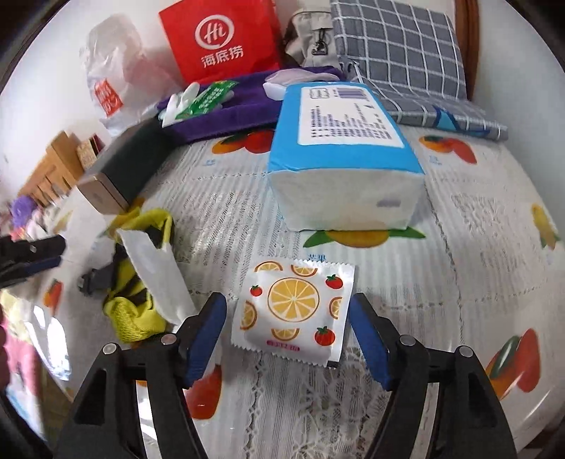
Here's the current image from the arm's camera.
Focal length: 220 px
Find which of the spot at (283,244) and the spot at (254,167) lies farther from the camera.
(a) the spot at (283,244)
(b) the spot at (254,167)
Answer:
b
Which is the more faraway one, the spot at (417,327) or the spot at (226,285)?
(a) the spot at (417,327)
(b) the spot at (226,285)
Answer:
b
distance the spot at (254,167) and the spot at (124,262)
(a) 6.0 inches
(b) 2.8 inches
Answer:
a
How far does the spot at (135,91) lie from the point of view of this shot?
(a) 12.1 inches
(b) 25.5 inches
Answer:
a
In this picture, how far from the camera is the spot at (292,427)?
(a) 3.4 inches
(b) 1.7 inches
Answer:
a
